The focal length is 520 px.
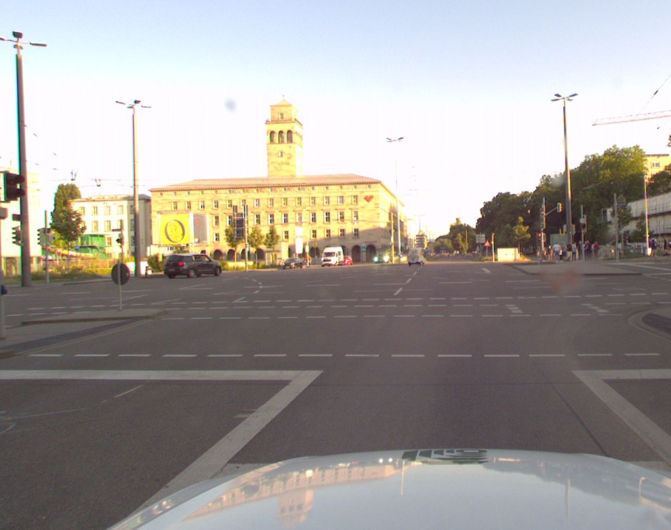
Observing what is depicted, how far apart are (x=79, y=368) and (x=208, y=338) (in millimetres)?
2483

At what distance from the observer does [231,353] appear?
8594mm

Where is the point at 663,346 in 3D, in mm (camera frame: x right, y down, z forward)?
(5160, 1291, 7379)

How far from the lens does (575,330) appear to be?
30.6 ft

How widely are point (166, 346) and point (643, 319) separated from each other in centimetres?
929

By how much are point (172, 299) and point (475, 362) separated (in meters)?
15.4

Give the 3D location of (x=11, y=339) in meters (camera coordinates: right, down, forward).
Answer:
(-6.11, 1.41, 11.66)

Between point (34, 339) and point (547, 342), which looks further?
point (34, 339)

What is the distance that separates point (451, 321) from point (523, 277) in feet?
45.7

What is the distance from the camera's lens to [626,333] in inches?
342

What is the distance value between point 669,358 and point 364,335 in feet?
17.0

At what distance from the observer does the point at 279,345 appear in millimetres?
9083

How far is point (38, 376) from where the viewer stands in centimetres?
751

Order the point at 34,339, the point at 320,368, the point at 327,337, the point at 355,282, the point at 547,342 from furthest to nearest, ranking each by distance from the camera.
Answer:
the point at 355,282 → the point at 34,339 → the point at 327,337 → the point at 547,342 → the point at 320,368

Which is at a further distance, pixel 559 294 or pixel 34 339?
pixel 559 294

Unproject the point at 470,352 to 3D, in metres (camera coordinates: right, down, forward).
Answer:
(2.11, 1.33, 7.80)

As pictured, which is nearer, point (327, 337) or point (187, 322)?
point (327, 337)

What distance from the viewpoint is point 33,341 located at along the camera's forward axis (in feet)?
35.5

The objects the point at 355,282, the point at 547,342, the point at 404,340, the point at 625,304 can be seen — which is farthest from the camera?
the point at 355,282

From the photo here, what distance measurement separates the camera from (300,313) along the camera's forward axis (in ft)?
45.2

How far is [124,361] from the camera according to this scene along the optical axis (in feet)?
27.5

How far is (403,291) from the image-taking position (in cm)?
1920

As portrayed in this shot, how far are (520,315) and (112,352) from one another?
26.5ft
